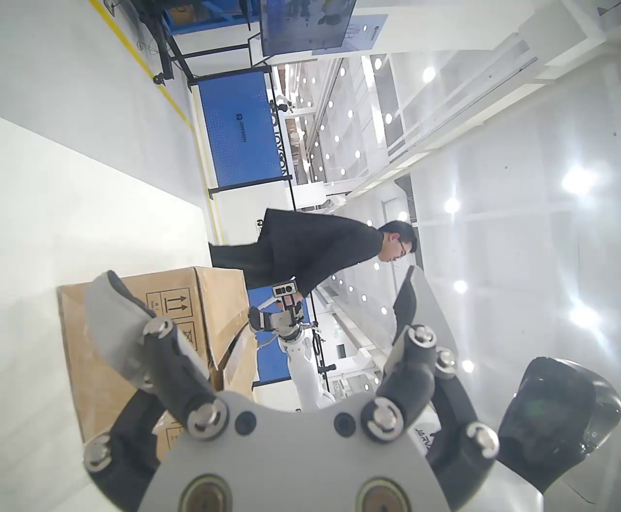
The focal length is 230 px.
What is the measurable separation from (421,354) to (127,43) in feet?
8.68

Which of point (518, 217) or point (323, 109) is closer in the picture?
point (518, 217)

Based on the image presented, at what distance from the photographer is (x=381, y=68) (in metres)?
4.38

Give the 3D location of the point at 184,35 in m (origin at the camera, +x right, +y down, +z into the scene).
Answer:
(-1.231, -2.473, 2.366)

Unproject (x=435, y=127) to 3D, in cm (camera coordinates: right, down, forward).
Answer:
(261.2, -248.6, 421.3)

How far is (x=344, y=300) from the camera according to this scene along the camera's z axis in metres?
8.09

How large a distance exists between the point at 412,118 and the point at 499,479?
18.559 feet

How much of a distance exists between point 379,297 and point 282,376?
4406 millimetres

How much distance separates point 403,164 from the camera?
16.715 feet

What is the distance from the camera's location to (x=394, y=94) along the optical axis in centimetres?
446.1

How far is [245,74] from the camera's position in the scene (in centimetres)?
299.1

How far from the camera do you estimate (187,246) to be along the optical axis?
0.66m

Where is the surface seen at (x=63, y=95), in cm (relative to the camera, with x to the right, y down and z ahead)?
(-111.2, -78.6, 98.9)

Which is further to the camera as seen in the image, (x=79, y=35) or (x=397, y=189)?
(x=397, y=189)

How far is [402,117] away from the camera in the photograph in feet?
15.30

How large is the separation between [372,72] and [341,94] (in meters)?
0.85

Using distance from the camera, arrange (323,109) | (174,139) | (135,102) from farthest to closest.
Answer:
1. (323,109)
2. (174,139)
3. (135,102)

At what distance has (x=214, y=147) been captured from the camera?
10.088ft

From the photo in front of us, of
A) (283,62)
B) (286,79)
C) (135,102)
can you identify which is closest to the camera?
(135,102)

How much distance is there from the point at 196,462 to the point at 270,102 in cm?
374.8

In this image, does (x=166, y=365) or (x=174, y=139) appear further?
(x=174, y=139)

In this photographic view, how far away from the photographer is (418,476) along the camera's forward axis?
47mm

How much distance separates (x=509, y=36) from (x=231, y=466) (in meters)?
5.37
